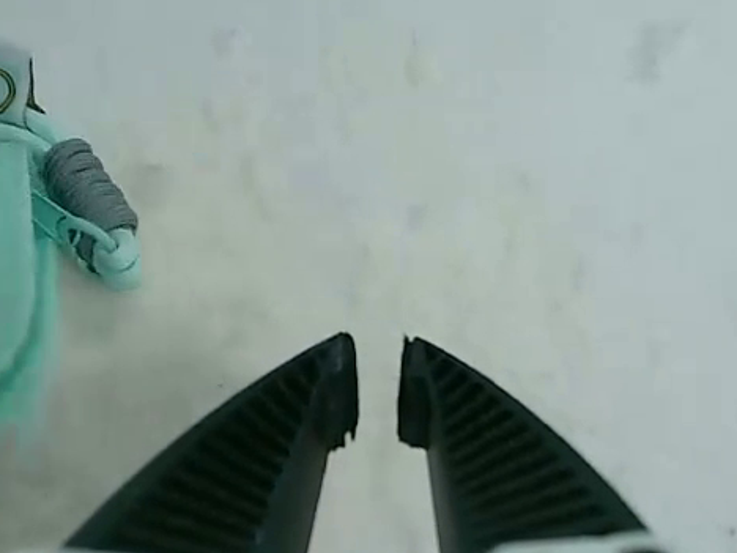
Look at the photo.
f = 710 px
How far is the point at x=142, y=87 from where the picture was taken? Use a full sentence. -> The point at x=142, y=87 has a depth from the camera of 0.249 m.
I want to know how far the point at x=734, y=290 is from the camera. Use a full sentence. -> In this image, the depth of the point at x=734, y=290 is roughly 0.235 m.
Given the point at x=309, y=282 and the point at x=437, y=98, return the one farther from the camera. Use a full sentence. -> Checking the point at x=309, y=282 against the point at x=437, y=98, the farther from the camera turns out to be the point at x=437, y=98.
the depth at the point at x=388, y=308? Use a full sentence. -> The camera's distance to the point at x=388, y=308 comes out to 0.222 m.
How far from the camera would you say the point at x=731, y=552 is? Use a full sentence. -> From where the picture was taken, the point at x=731, y=552 is about 0.200 m away.
What's the depth to the point at x=122, y=347? Use a full sentence. -> The distance between the lens and the point at x=122, y=347 is 0.210 m.
Could you work out the distance between the point at x=122, y=347 and the point at x=437, y=98? Use a full sentence. -> The point at x=122, y=347 and the point at x=437, y=98 are 0.137 m apart.
